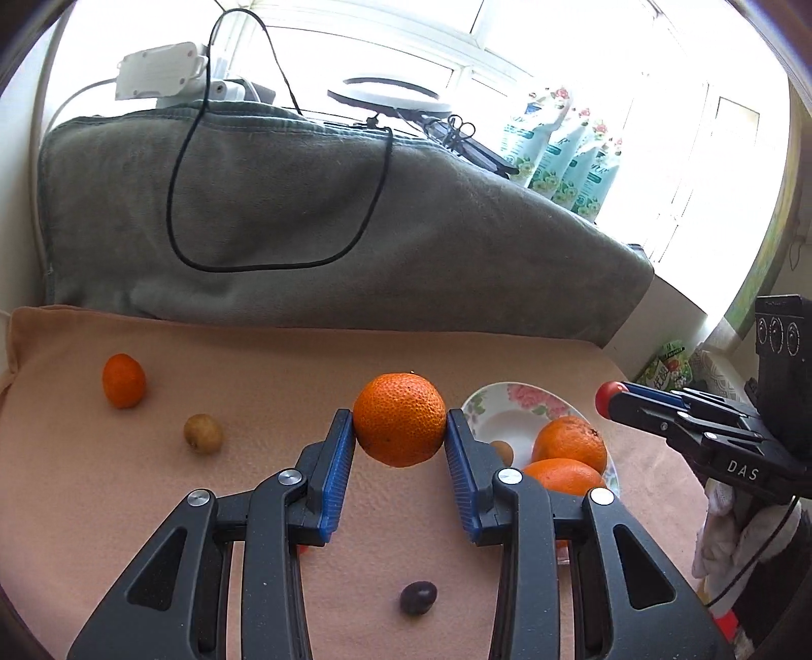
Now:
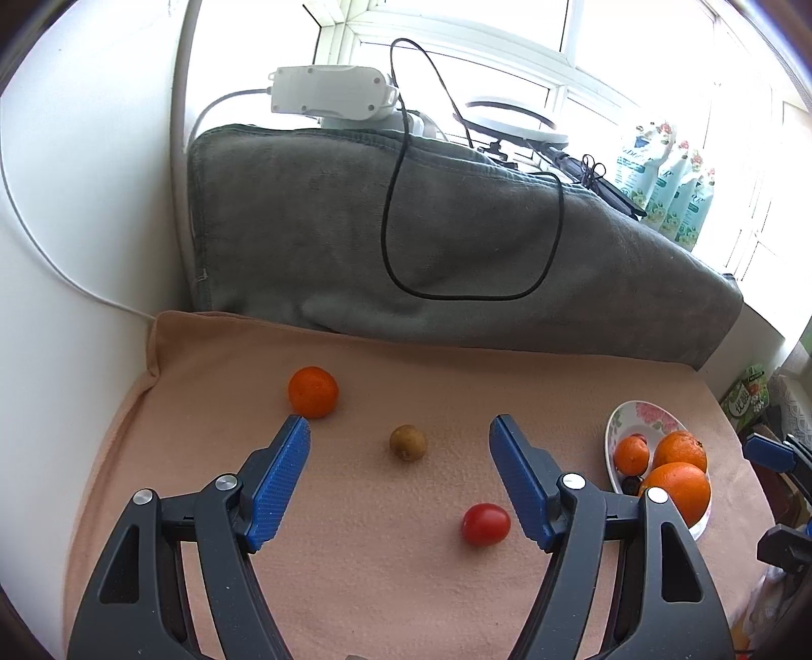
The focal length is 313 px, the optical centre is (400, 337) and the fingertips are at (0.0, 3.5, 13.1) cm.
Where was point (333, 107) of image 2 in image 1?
[155, 87]
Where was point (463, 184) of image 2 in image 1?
[251, 141]
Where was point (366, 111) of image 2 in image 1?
[178, 86]
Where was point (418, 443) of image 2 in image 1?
[206, 433]
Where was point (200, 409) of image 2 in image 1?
[42, 403]
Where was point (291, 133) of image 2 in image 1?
[119, 118]
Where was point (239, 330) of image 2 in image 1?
[77, 322]
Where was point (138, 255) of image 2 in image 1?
out of view
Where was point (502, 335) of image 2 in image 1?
[323, 311]
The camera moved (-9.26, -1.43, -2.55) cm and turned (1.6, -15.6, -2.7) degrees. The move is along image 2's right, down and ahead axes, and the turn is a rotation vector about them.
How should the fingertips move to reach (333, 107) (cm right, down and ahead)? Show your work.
In image 1: (155, 87)
Lens distortion: too large to triangulate
Estimated depth ~ 20.9 cm
Right of the camera ~ -5.7 cm
Down from the camera ~ -19.5 cm
From the fingertips = (right, down, depth) - fingertips = (-5.7, -19.5, 20.9) - (0.0, 3.5, 13.1) = (-5.7, -23.0, 7.8) cm
Is that point where the fingertips would close? no
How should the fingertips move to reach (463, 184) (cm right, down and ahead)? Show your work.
In image 1: (251, 141)
Lens distortion: too large to triangulate
Estimated depth ~ 21.3 cm
Right of the camera ~ 4.8 cm
Down from the camera ~ -11.6 cm
From the fingertips = (right, down, depth) - fingertips = (4.8, -11.6, 21.3) - (0.0, 3.5, 13.1) = (4.8, -15.1, 8.2) cm
Is that point where the fingertips would close? no
